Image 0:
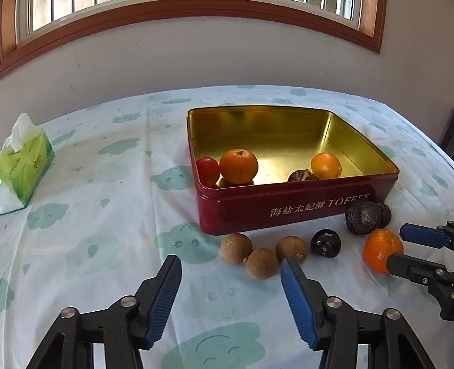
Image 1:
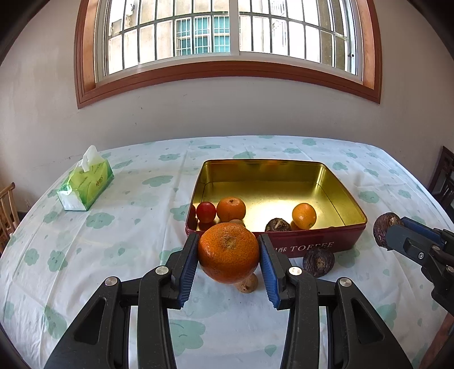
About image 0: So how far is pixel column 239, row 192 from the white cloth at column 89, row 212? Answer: 16.8 cm.
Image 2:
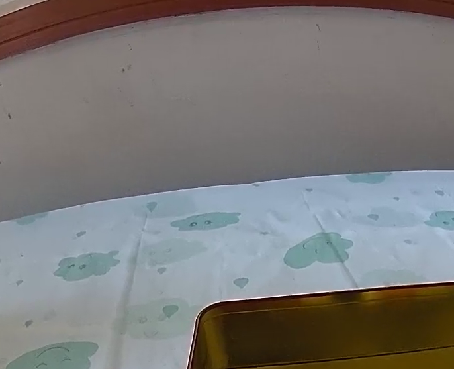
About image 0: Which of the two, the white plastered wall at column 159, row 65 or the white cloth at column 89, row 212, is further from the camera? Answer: The white plastered wall.
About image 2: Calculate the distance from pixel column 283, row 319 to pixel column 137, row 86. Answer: 45.5 cm.
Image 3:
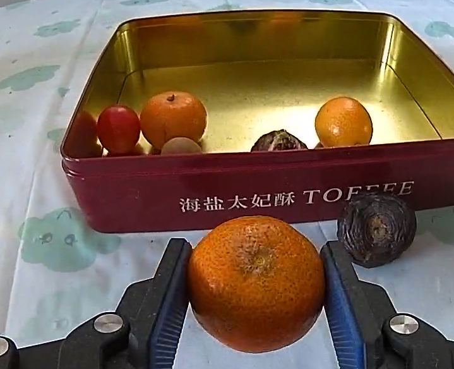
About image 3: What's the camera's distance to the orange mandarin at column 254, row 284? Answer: 10.1 cm.
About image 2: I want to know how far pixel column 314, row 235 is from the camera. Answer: 36.0 cm.
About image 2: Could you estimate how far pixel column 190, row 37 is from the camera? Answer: 55.1 cm.
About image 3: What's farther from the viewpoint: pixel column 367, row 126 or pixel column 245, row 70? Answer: Pixel column 245, row 70.
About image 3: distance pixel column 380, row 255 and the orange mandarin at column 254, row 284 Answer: 9.8 cm.
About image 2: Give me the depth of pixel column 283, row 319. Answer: 19.9 cm.
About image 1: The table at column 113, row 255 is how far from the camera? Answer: 19.9 cm.
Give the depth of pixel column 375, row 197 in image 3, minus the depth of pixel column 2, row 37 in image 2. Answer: -34.7 cm.
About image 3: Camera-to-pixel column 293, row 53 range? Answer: 32.5 cm.
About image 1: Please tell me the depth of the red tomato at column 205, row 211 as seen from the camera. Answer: 24.3 cm.
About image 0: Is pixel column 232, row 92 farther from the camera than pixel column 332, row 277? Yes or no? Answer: Yes.
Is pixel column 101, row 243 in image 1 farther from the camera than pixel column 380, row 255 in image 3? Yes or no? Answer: Yes.
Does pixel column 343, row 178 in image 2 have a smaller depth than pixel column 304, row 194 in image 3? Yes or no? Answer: No.
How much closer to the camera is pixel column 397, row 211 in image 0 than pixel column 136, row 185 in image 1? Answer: 13.3 cm.
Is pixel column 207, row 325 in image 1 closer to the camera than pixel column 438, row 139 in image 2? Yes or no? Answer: Yes.
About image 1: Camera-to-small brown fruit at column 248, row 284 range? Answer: 15.8 cm.
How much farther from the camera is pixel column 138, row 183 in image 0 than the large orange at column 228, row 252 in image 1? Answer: 14.0 cm.
